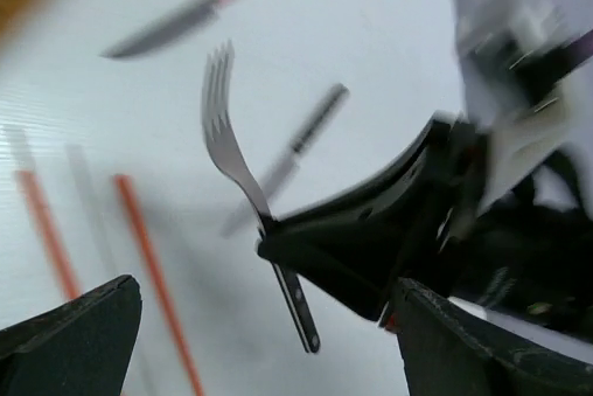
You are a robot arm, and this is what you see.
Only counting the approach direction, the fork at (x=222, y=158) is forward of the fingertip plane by four inches.
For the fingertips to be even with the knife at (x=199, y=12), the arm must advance twelve inches.
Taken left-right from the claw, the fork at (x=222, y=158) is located one inch to the left.
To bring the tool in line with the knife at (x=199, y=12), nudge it left.
